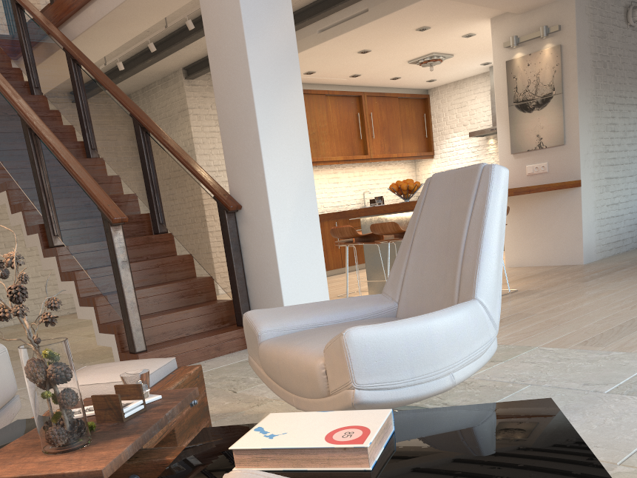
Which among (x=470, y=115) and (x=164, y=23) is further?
(x=470, y=115)

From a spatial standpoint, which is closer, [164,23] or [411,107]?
[164,23]

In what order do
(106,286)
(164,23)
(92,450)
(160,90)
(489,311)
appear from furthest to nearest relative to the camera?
(160,90) > (164,23) > (106,286) > (489,311) > (92,450)

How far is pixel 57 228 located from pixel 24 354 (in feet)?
12.0

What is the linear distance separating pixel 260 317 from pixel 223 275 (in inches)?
91.6

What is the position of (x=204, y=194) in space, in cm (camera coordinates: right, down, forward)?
(-86, -32, 507)

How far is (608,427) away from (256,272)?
118 inches

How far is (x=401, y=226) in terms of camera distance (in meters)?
6.48

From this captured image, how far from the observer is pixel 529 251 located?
779 centimetres

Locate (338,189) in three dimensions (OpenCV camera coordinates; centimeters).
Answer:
(33, -78, 1105)

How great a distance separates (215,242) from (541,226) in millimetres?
4275

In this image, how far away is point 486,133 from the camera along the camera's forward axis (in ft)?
35.2

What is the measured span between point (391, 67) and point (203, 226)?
560 centimetres

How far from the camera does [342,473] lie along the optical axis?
4.25 ft

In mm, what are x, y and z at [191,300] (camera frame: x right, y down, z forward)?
(-994, 475, 5089)

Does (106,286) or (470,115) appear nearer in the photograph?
(106,286)

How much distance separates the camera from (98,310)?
180 inches

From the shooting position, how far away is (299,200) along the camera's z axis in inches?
188

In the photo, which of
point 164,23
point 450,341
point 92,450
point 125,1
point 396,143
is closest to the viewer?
point 92,450

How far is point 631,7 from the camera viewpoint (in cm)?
798

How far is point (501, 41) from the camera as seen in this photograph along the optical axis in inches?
310

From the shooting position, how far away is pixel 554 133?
24.4ft

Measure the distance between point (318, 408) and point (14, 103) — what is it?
3941 mm
